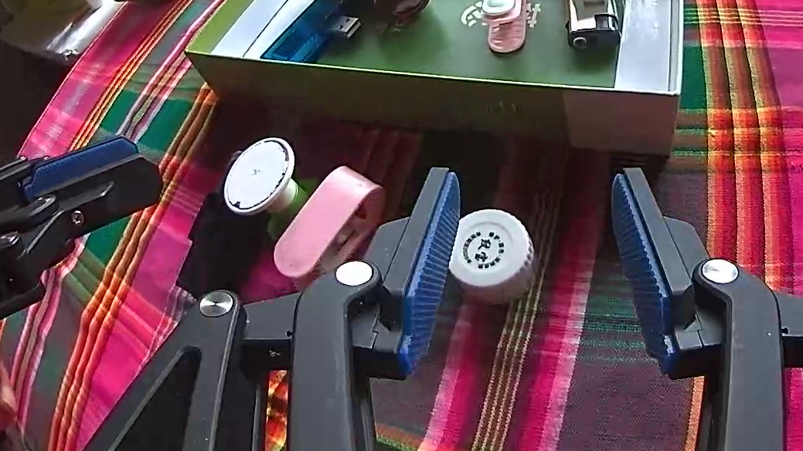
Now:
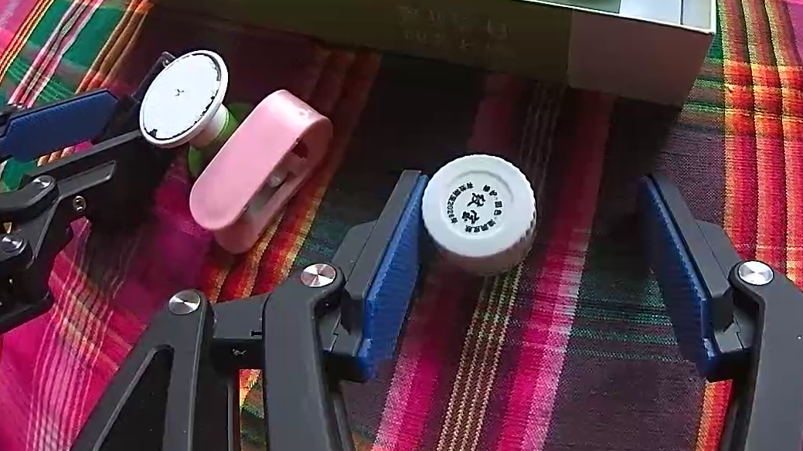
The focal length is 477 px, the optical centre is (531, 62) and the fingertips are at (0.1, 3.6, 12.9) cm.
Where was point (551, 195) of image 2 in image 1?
[560, 236]
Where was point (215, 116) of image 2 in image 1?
[286, 188]
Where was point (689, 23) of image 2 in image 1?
[669, 86]
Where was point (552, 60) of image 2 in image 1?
[556, 127]
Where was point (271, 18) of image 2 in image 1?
[325, 108]
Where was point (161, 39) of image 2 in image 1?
[230, 127]
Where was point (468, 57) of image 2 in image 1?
[491, 127]
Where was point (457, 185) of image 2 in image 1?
[470, 234]
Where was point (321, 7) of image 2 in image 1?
[367, 98]
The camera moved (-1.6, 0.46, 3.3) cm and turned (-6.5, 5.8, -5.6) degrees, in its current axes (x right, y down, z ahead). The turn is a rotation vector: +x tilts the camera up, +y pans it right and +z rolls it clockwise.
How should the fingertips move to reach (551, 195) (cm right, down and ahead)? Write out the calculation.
In image 1: (560, 236)
Lens distortion: small
Corrected for the turn = (560, 236) rotated by (6.5, -5.8, 5.6) degrees = (498, 177)
Disparity in x = 498 - 551 = -53 px
Pixels from centre = 498 - 531 = -33 px
Depth = (focal length × move right - pixels from centre × move ahead) / disparity = (477 × (-1.6) - (-33) × 3.3) / (-53) = (-763.2 - (-108.9)) / (-53) = -654.3 / (-53) = 12.3 cm
Right of the camera = (x - centre x) × depth / focal length = (551 - 531) × 12.3 / 477 = 0.5 cm
Down from the camera = (y - centre y) × depth / focal length = (195 - 62) × 12.3 / 477 = 3.4 cm
Offset = (right, down, depth) - fingertips = (0.5, 3.4, 12.3) - (0.1, 3.6, 12.9) = (0.4, -0.2, -0.6) cm
If I closed now, would that point be between the fingertips? yes
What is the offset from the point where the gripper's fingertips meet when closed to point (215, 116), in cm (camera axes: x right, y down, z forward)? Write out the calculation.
In image 1: (286, 188)
Lens distortion: too large to triangulate
Depth by eye ≈ 11.7 cm
Right of the camera ≈ -9.3 cm
Down from the camera ≈ 1.6 cm
Offset = (right, down, depth) - fingertips = (-9.3, 1.6, 11.7) - (0.1, 3.6, 12.9) = (-9.4, -2.0, -1.2) cm
If I closed now, would that point be between the fingertips? no
